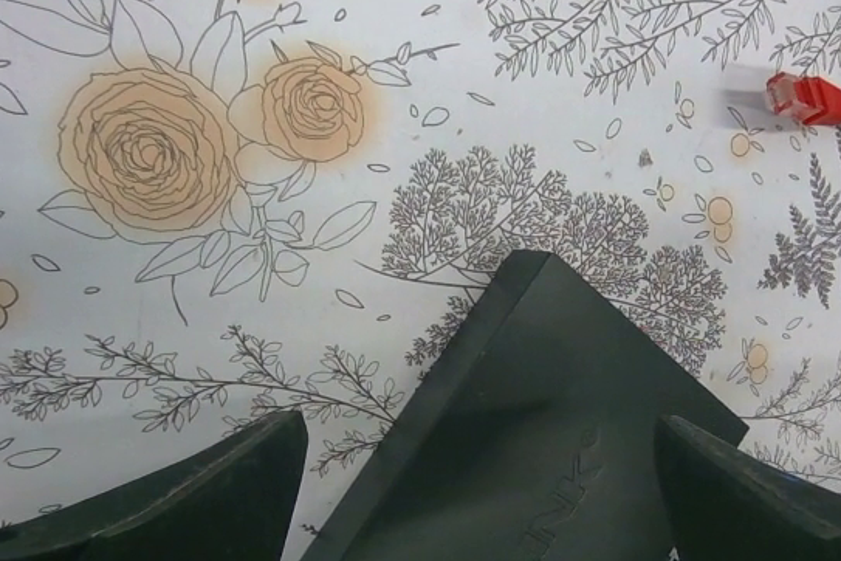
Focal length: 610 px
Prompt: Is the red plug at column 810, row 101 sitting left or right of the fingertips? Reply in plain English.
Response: Should be right.

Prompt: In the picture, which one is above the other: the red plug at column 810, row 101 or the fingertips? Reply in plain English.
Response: The red plug at column 810, row 101 appears above the fingertips in the picture.

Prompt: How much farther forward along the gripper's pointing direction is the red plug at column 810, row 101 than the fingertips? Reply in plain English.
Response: Looks like 10.9cm.

